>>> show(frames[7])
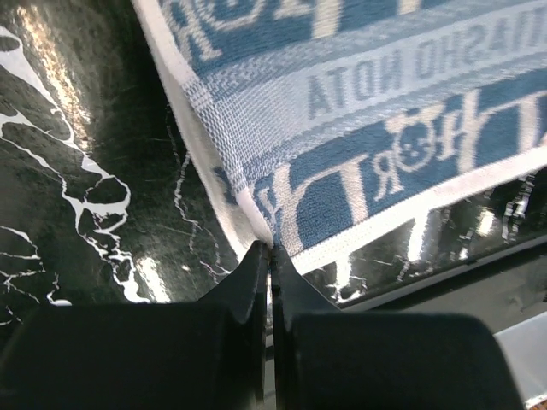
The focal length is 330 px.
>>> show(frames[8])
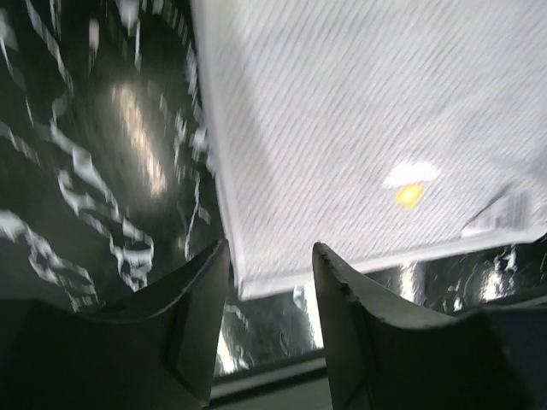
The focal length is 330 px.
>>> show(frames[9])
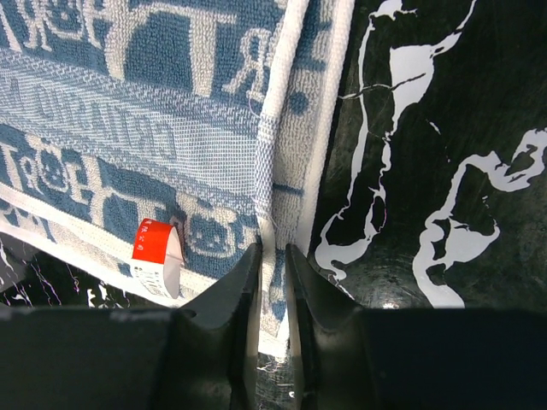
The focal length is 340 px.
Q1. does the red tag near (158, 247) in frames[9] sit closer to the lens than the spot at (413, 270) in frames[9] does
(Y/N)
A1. N

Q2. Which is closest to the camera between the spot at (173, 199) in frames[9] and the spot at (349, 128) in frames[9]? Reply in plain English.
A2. Looks like the spot at (349, 128) in frames[9].

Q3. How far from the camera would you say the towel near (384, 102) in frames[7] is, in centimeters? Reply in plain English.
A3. About 15.4 centimetres from the camera.

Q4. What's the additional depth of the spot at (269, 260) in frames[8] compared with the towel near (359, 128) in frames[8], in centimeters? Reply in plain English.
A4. by 3.2 centimetres

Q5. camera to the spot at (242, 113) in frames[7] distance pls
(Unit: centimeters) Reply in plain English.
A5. The spot at (242, 113) in frames[7] sits about 13.4 centimetres away.

